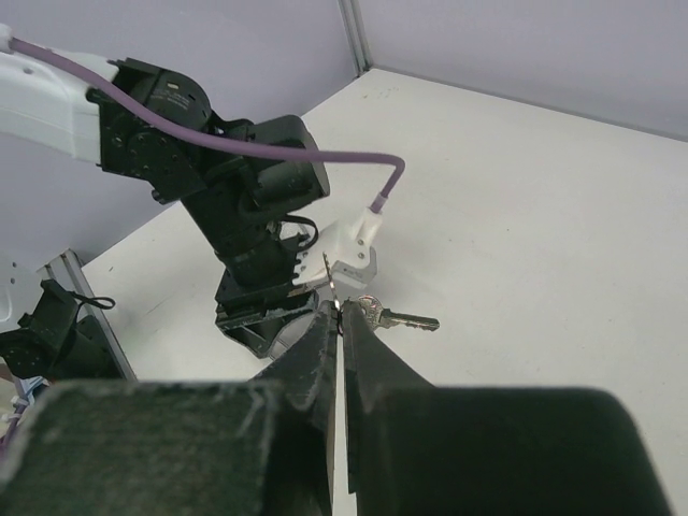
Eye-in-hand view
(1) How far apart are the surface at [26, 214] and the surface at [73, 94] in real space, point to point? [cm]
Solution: 56.2 cm or so.
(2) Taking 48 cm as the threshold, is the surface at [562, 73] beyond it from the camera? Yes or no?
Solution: Yes.
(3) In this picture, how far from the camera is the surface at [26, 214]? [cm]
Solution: About 68.7 cm from the camera.
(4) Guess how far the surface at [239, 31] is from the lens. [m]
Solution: Close to 0.771 m.
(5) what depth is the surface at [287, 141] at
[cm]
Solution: The surface at [287, 141] sits about 30.3 cm away.
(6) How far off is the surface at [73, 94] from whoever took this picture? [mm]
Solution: About 257 mm.
